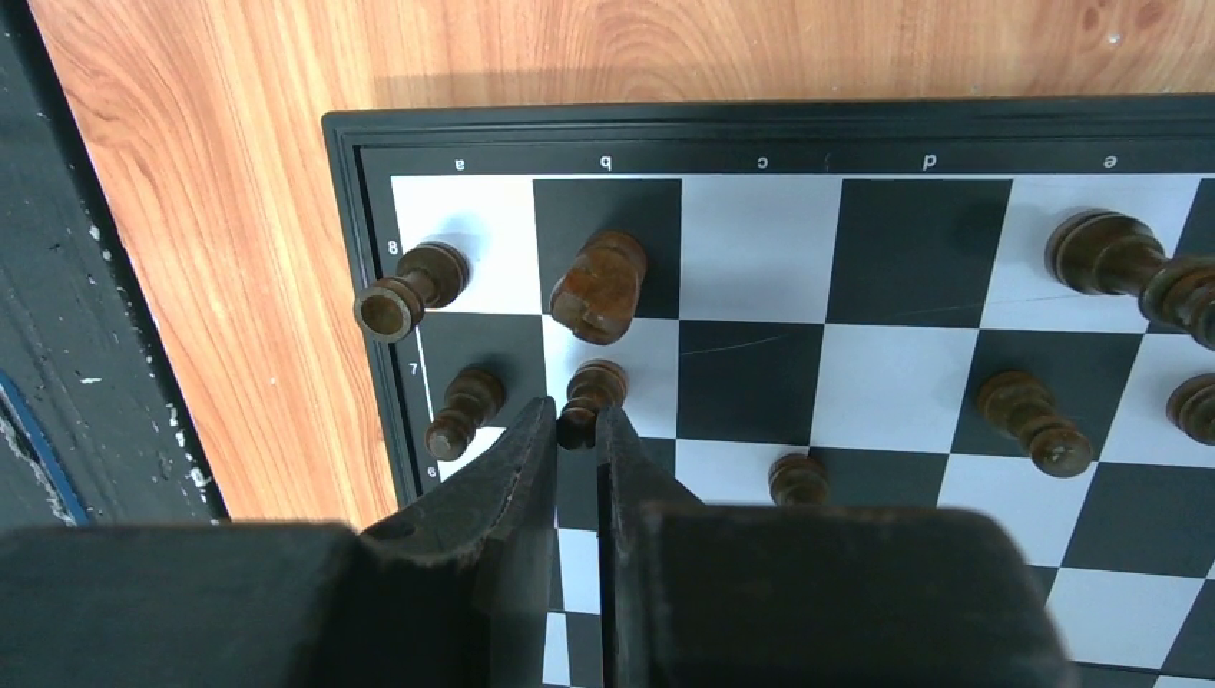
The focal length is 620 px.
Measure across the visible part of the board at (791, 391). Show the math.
Physical span ≈ 20.3 cm
Edge pixels: (377, 391), (1171, 391)
Apparent span = 1171 - 377 = 794 px
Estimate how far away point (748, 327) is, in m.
0.154
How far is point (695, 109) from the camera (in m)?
0.135
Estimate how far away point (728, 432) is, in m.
0.167
